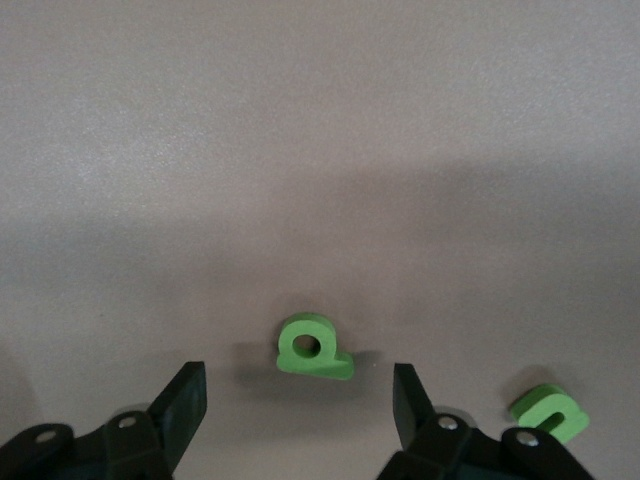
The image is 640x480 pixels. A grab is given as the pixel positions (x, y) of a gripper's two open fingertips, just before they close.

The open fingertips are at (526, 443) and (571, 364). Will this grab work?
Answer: Yes

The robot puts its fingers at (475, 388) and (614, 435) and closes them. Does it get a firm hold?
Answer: Yes

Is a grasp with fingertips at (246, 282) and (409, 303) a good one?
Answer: No

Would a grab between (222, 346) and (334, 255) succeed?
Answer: No

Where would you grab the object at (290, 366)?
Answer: [[309, 392], [325, 290]]

